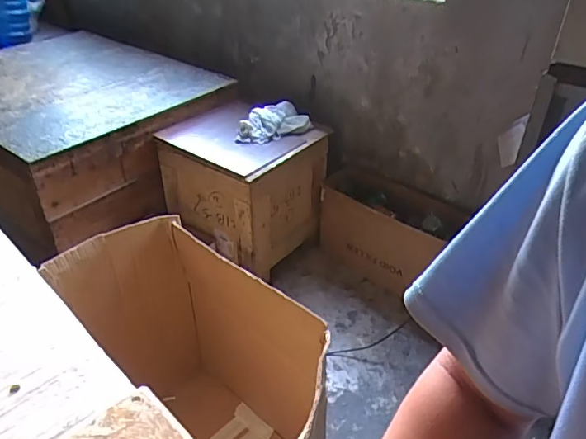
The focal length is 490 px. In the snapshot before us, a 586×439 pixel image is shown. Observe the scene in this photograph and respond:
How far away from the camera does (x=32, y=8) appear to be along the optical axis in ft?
7.348

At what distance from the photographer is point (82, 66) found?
6.720 ft

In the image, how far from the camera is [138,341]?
4.497 feet

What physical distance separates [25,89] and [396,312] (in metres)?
1.659

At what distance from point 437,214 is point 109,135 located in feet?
3.822

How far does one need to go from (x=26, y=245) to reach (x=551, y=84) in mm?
1682

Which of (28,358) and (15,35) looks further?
(15,35)

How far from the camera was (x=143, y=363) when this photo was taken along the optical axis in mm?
1407

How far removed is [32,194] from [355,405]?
121.0 centimetres

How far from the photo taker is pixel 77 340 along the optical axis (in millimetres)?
741

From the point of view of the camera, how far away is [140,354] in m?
1.394

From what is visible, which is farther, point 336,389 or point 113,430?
point 336,389

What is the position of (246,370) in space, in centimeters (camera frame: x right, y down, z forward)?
(-13.0, 42.3, 137.8)

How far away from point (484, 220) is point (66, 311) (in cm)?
69.3

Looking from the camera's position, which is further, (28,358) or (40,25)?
(40,25)

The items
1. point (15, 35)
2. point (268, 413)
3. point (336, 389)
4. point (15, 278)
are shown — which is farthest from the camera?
point (15, 35)

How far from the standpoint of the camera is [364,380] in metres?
1.597

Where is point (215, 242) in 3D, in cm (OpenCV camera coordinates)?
(-29.4, 8.7, 188.0)

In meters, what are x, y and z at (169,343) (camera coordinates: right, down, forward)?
(-0.357, 0.360, 1.428)

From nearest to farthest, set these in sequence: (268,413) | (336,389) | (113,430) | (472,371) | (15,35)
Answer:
(472,371)
(113,430)
(268,413)
(336,389)
(15,35)

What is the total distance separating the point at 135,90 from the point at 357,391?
53.33 inches

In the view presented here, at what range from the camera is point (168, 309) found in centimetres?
138.1

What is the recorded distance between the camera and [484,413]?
1.170ft
